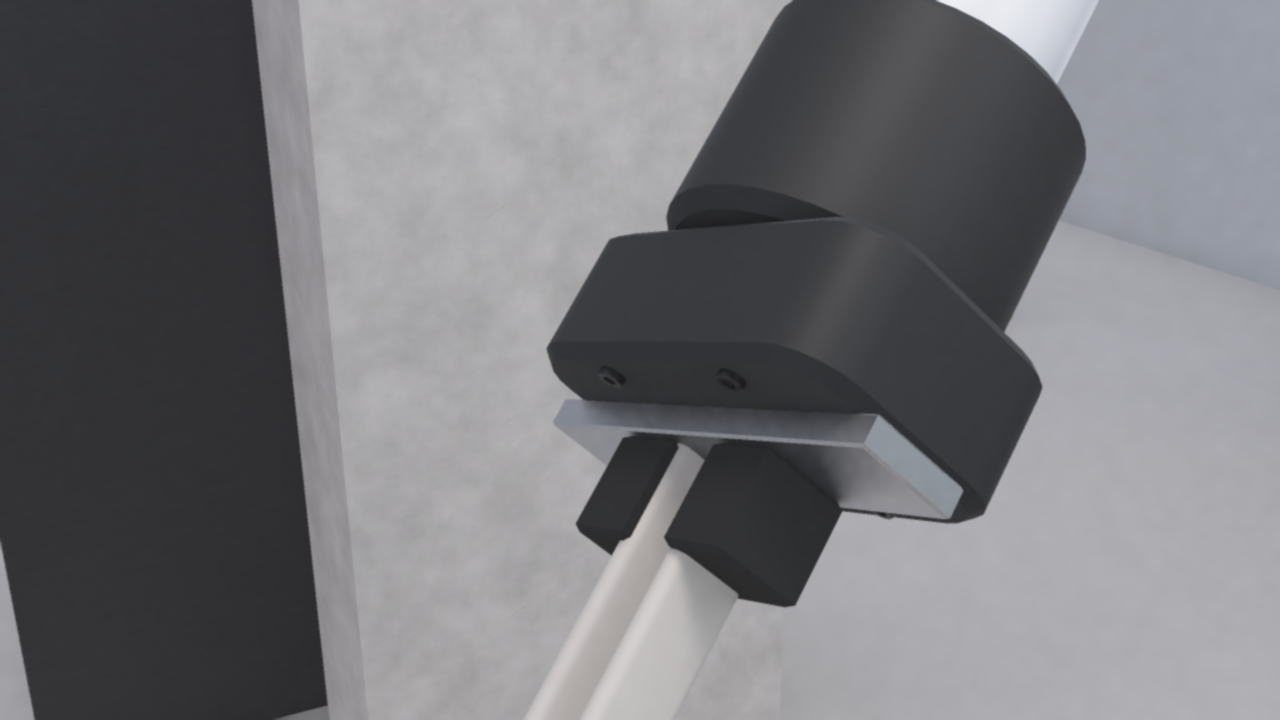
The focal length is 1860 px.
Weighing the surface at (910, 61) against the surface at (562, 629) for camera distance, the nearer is the surface at (910, 61).
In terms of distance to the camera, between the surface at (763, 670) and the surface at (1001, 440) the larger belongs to the surface at (763, 670).
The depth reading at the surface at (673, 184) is 6 ft.
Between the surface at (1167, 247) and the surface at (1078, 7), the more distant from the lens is the surface at (1167, 247).
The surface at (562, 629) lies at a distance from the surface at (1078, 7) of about 5 ft.
